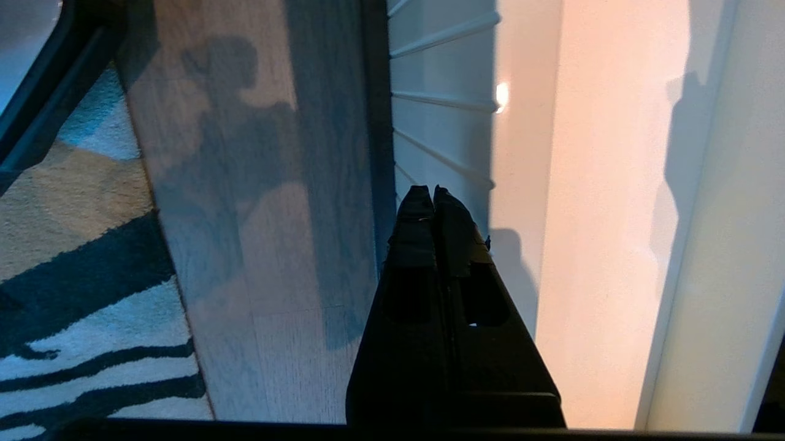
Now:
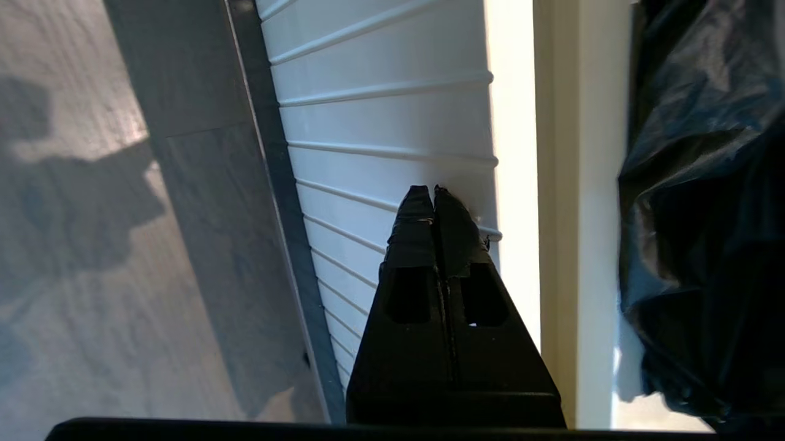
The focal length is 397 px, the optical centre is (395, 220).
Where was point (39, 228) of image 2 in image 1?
[338, 132]
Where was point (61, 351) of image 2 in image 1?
[327, 228]
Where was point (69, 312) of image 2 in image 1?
[339, 200]
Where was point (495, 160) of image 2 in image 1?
moved
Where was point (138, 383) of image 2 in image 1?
[364, 271]
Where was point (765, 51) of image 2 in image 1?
out of view
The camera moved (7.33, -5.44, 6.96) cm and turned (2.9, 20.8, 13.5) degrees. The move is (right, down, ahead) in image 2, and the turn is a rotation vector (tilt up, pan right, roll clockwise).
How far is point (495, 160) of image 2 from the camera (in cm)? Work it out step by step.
In image 1: it moved, so can't triangulate
Estimated depth ≈ 11.2 cm
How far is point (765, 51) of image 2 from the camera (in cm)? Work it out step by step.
In image 1: out of view, so can't triangulate
Estimated depth ≈ 10.3 cm
